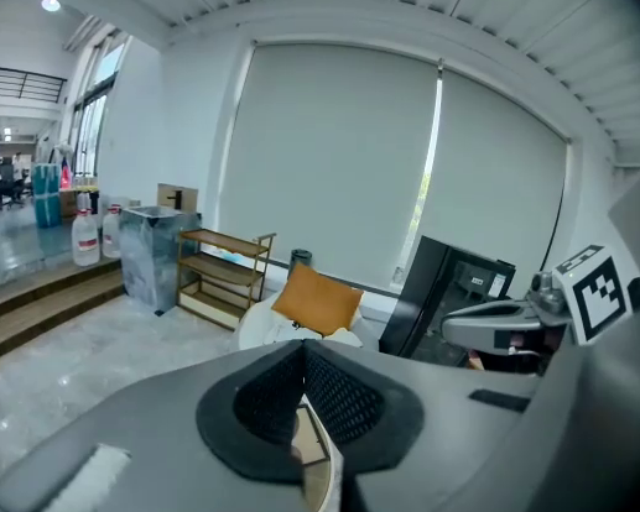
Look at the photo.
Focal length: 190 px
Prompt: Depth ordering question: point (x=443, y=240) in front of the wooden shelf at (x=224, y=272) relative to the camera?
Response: nope

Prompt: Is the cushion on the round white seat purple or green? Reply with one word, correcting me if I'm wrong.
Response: Orange

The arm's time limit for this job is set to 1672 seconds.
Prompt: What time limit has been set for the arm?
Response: The time limit is set to 1672 seconds.

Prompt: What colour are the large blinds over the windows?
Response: Light grey

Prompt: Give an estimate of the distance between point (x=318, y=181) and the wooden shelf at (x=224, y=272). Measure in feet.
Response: 3.3

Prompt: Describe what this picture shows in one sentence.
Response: A wide-angle view past a gripper shows a bright indoor space with large windows covered by blinds, a cushion on a white seat, a small shelf rack, a black cabinet-like object and some wooden steps.

